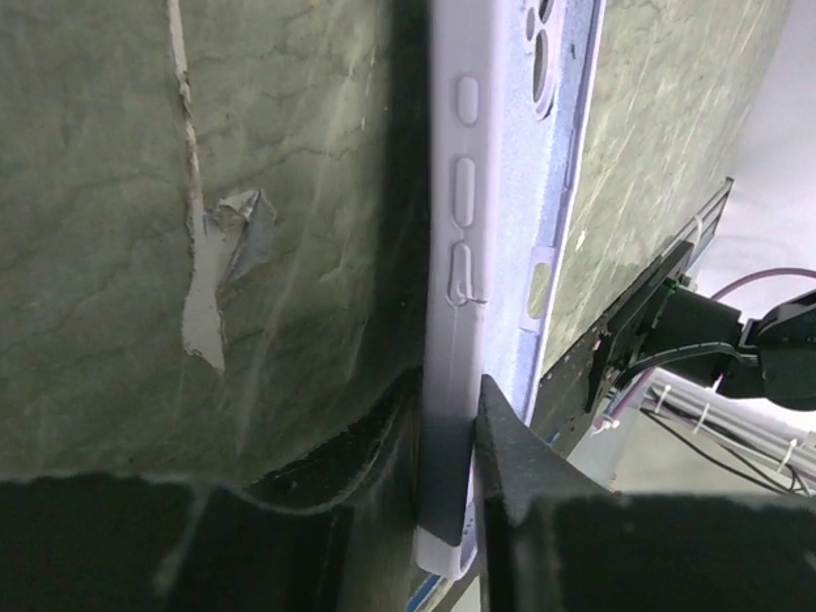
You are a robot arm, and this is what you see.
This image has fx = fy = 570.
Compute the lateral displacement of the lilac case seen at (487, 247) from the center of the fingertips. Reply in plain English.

The left/right displacement of the lilac case relative to the tool tip is 0.9 centimetres right.

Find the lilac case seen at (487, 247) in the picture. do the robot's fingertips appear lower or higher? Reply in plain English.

In the picture, the robot's fingertips appear lower than the lilac case seen at (487, 247).

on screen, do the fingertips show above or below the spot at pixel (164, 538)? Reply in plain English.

In the picture, the fingertips are above the spot at pixel (164, 538).

